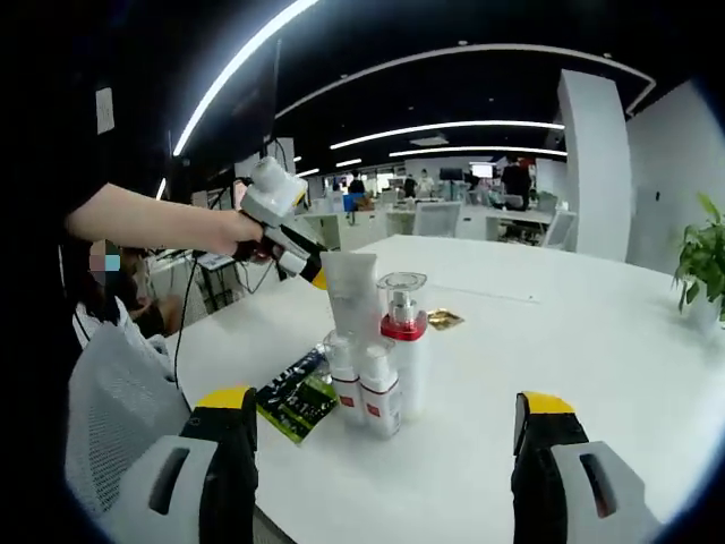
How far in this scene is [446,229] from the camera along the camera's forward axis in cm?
198.5

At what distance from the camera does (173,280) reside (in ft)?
4.26

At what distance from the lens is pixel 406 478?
0.17 m

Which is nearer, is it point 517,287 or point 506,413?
point 506,413

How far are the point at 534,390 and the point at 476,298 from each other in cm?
29.2

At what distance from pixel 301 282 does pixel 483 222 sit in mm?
2069

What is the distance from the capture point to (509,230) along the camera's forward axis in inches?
123.85

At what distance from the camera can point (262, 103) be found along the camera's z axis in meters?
0.48

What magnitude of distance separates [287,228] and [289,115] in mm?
4504

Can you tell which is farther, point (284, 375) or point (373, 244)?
point (373, 244)

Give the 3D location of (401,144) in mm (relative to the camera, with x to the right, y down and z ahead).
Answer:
(597, -3339, 5073)

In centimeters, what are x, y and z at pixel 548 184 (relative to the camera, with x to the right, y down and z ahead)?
(404.8, -231.9, 420.3)

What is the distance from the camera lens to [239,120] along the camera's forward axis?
0.57 metres

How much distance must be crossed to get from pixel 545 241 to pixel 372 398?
185.7cm

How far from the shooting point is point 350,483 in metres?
0.17

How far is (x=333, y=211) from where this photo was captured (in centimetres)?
341.0

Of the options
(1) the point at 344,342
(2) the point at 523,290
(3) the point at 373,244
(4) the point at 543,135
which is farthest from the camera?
(4) the point at 543,135

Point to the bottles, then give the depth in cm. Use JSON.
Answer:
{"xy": [378, 379], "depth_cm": 18.9}
